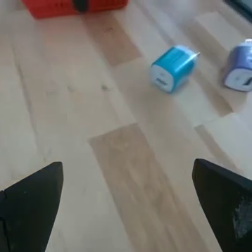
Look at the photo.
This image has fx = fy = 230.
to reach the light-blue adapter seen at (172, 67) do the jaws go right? yes
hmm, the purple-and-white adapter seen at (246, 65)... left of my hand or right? right
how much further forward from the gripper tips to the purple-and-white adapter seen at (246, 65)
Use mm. roughly 111 millimeters
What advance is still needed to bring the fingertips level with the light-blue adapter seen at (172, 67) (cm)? roughly 11.3 centimeters
